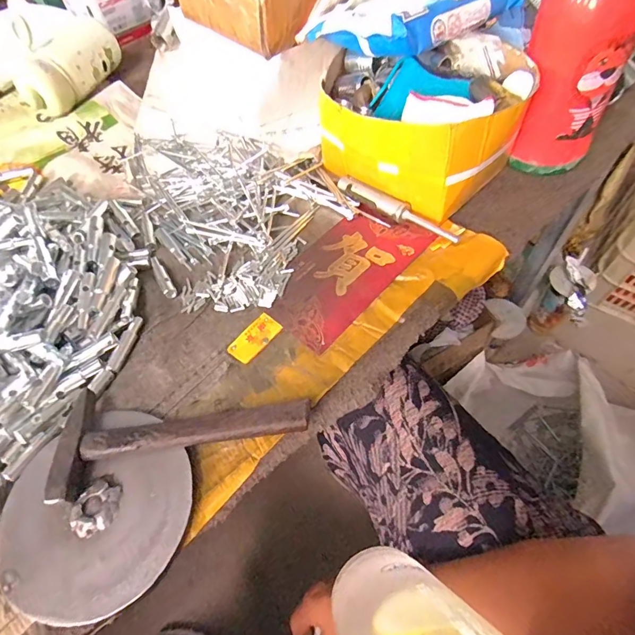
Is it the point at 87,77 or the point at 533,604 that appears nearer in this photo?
the point at 533,604

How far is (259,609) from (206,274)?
63.9 cm

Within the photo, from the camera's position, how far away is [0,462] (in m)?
0.295

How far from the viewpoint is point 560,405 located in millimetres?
834

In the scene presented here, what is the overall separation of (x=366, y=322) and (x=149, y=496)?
203 mm

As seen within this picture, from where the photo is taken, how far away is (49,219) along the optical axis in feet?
1.327

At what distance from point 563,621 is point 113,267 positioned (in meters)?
0.458

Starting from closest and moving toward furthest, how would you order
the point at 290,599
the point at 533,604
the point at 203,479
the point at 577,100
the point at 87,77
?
the point at 203,479 → the point at 533,604 → the point at 577,100 → the point at 87,77 → the point at 290,599

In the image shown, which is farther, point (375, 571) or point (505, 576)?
point (505, 576)

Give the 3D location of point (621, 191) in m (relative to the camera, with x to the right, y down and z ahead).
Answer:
(0.746, -0.309, 1.001)

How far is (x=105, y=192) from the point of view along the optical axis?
46.5cm

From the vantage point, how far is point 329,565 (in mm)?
746

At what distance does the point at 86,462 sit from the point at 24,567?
6.7cm

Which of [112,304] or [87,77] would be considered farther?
[87,77]

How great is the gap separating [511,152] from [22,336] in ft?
1.518

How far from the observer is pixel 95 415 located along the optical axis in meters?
0.311

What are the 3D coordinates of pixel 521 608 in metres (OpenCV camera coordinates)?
(0.157, 0.225, 0.315)

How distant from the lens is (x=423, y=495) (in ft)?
1.257

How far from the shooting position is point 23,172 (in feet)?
1.607

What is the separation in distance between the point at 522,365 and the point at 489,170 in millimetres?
538

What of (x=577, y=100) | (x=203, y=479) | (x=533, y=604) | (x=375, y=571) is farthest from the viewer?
(x=577, y=100)

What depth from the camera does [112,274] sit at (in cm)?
36.3

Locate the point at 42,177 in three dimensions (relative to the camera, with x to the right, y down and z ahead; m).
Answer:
(-0.325, -0.165, 0.482)
